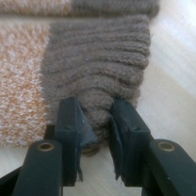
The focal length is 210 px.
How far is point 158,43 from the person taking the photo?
158 mm

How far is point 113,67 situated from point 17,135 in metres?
0.058

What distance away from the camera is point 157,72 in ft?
0.494

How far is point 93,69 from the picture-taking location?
0.338 ft

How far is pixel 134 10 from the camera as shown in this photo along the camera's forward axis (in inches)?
5.33

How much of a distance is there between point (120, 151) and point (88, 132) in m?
0.016

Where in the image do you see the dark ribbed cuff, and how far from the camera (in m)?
(96, 72), 0.102 m

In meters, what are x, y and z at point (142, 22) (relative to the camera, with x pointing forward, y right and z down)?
(0.131, 0.027, -0.047)

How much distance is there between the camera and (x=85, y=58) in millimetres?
111

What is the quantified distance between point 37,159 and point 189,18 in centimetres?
16.1

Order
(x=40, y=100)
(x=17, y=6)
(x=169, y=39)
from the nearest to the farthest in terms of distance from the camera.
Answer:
(x=40, y=100)
(x=17, y=6)
(x=169, y=39)

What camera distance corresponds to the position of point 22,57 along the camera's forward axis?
0.379 feet

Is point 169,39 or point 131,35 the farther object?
point 169,39

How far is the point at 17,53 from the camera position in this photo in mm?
116

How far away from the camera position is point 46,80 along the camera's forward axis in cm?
10.9

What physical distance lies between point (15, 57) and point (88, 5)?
58mm

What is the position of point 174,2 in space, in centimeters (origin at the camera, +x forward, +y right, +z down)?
(17.2, 6.1, -7.6)

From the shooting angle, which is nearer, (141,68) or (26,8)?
(141,68)
